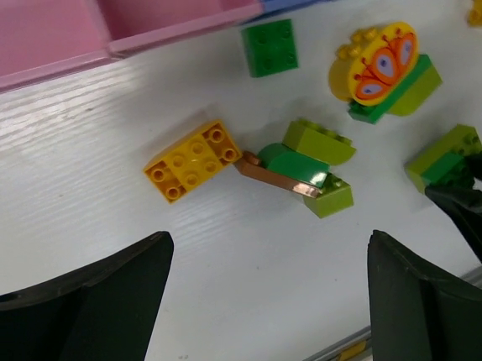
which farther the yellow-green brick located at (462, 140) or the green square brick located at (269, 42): The yellow-green brick.
